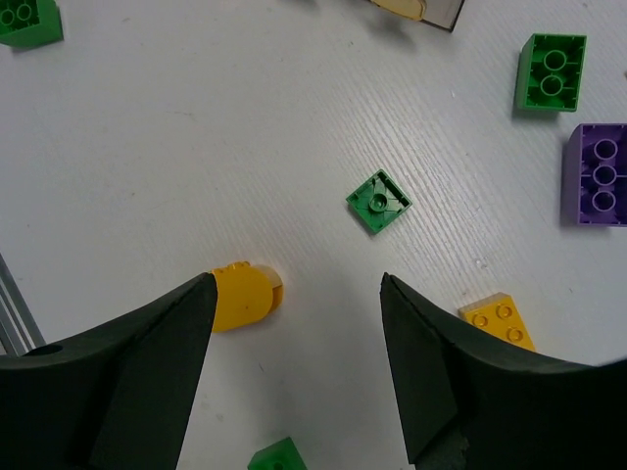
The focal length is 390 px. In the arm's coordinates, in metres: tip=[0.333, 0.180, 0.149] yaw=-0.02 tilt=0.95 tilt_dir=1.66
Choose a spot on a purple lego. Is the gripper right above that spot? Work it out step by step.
Purple lego: at (595, 164)
Spot straight below the gripper: (331, 273)
Error right in the picture ≈ 0.170 m
Error up in the picture ≈ 0.072 m
Picture right, in the arm's axes = (cos(yaw), sin(yaw)) = (cos(-0.02), sin(-0.02)) = (1.000, -0.020)
Picture up, in the arm's axes = (-sin(yaw), cos(yaw)) = (0.020, 1.000)
Move = error right * picture right + error up * picture up = 0.170 * (1.000, -0.020) + 0.072 * (0.020, 1.000) = (0.171, 0.069) m
New position = tip + move = (0.333, 0.180) + (0.171, 0.069) = (0.504, 0.249) m
Length of the move = sqrt(0.171^2 + 0.069^2) = 0.184 m
Lined up (within 0.02 m)? 0.184 >= 0.02, so no
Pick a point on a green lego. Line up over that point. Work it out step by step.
Green lego: at (552, 58)
Spot straight below the gripper: (331, 273)
Error right in the picture ≈ 0.145 m
Error up in the picture ≈ 0.142 m
Picture right, in the arm's axes = (cos(yaw), sin(yaw)) = (cos(-0.02), sin(-0.02)) = (1.000, -0.020)
Picture up, in the arm's axes = (-sin(yaw), cos(yaw)) = (0.020, 1.000)
Move = error right * picture right + error up * picture up = 0.145 * (1.000, -0.020) + 0.142 * (0.020, 1.000) = (0.148, 0.139) m
New position = tip + move = (0.333, 0.180) + (0.148, 0.139) = (0.481, 0.319) m
Length of the move = sqrt(0.148^2 + 0.139^2) = 0.203 m
Lined up to begin with (within 0.02 m)? 0.203 >= 0.02, so no
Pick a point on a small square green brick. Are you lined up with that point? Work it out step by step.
Small square green brick: at (281, 455)
Spot straight below the gripper: (331, 273)
Error right in the picture ≈ -0.033 m
Error up in the picture ≈ -0.129 m
Picture right, in the arm's axes = (cos(yaw), sin(yaw)) = (cos(-0.02), sin(-0.02)) = (1.000, -0.020)
Picture up, in the arm's axes = (-sin(yaw), cos(yaw)) = (0.020, 1.000)
Move = error right * picture right + error up * picture up = -0.033 * (1.000, -0.020) + (-0.129) * (0.020, 1.000) = (-0.036, -0.128) m
New position = tip + move = (0.333, 0.180) + (-0.036, -0.128) = (0.297, 0.052) m
Length of the move = sqrt((-0.036)^2 + (-0.128)^2) = 0.133 m
Lined up (within 0.02 m)? 0.133 >= 0.02, so no
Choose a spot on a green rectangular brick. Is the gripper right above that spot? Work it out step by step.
Green rectangular brick: at (29, 22)
Spot straight below the gripper: (331, 273)
Error right in the picture ≈ -0.245 m
Error up in the picture ≈ 0.200 m
Picture right, in the arm's axes = (cos(yaw), sin(yaw)) = (cos(-0.02), sin(-0.02)) = (1.000, -0.020)
Picture up, in the arm's axes = (-sin(yaw), cos(yaw)) = (0.020, 1.000)
Move = error right * picture right + error up * picture up = -0.245 * (1.000, -0.020) + 0.200 * (0.020, 1.000) = (-0.241, 0.205) m
New position = tip + move = (0.333, 0.180) + (-0.241, 0.205) = (0.092, 0.385) m
Length of the move = sqrt((-0.241)^2 + 0.205^2) = 0.316 m
Lined up (within 0.02 m)? 0.316 >= 0.02, so no
